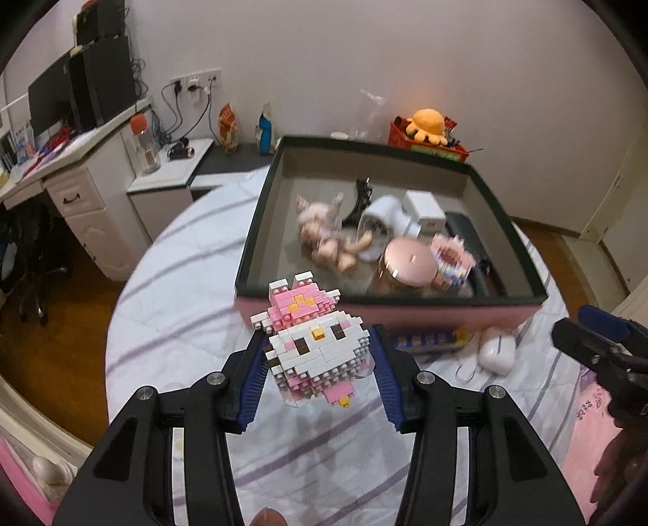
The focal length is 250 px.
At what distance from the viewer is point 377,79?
0.834 meters

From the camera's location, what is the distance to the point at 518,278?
0.690 feet

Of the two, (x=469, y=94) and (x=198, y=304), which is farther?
(x=469, y=94)

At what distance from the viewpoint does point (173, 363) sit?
0.165m

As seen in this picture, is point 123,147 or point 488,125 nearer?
point 123,147

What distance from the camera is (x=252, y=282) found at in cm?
18.9

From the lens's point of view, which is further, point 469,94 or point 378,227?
point 469,94

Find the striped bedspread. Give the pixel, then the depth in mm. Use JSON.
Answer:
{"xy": [195, 283], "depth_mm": 213}

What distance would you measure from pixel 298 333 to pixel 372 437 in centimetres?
12.1

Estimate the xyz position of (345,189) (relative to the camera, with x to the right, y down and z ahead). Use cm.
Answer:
(3.6, -10.0, 31.4)

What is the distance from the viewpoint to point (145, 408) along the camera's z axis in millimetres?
54

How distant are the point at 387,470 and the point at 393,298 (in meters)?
0.129

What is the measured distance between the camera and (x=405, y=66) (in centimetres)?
77.2

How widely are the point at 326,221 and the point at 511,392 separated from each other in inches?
9.61

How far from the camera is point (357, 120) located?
3.080ft

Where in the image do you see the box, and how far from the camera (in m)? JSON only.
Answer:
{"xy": [405, 302], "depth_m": 0.160}

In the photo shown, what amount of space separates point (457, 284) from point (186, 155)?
42.12 inches

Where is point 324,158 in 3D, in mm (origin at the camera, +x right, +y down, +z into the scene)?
(8, -146, 314)

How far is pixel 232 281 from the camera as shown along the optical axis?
219mm
